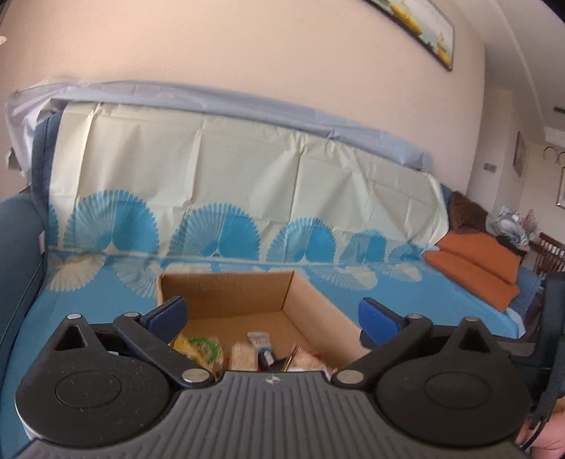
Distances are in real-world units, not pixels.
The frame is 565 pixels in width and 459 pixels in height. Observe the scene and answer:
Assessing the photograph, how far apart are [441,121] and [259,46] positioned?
1228 mm

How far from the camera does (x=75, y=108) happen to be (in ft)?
1.585

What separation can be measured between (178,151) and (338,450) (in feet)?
2.337

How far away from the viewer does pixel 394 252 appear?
1111mm

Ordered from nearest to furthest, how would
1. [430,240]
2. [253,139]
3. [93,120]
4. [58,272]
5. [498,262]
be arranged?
[58,272] → [93,120] → [253,139] → [498,262] → [430,240]

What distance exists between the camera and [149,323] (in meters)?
0.097

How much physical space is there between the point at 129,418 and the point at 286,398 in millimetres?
36

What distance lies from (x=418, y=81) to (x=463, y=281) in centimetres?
109.5

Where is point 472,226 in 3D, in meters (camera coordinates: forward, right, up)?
(1.142, 1.081, 0.057)

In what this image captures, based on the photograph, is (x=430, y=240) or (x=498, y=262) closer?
(x=498, y=262)

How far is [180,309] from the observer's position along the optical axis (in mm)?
125

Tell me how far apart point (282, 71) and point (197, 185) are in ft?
1.814

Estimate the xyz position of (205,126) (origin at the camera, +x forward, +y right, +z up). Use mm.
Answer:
(662, -193, 302)

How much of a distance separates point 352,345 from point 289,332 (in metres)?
0.153

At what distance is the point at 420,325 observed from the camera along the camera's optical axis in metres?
0.085

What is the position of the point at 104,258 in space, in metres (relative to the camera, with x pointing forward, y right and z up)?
(0.562, -0.431, -0.057)

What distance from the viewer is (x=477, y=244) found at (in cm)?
107.7

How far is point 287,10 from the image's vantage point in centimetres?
74.8

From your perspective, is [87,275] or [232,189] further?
[232,189]

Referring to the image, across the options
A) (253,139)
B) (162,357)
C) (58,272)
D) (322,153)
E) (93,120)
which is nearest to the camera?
(162,357)

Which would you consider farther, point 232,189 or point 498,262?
point 498,262

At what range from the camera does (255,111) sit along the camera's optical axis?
73.2 cm

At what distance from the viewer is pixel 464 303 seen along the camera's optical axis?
836 millimetres
